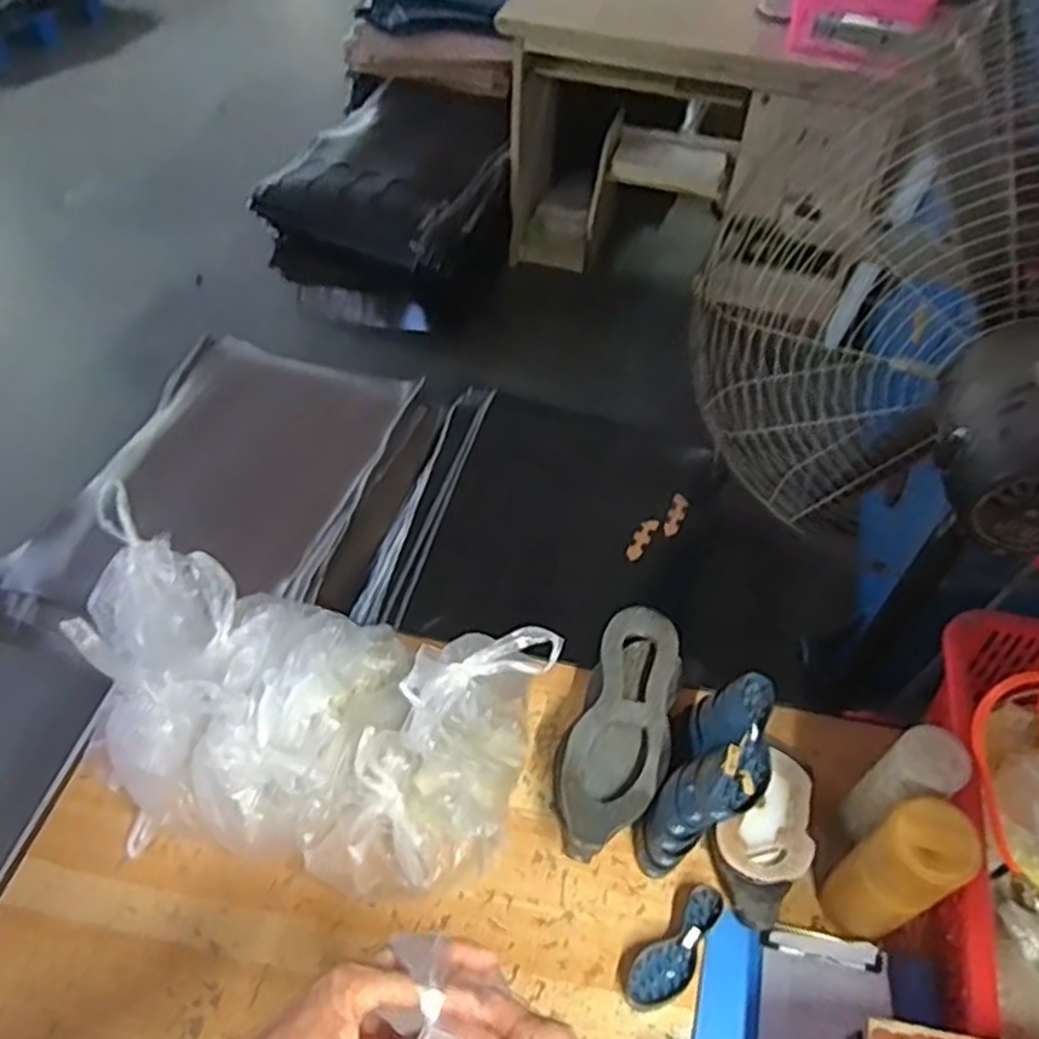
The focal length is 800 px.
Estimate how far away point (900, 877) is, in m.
0.73
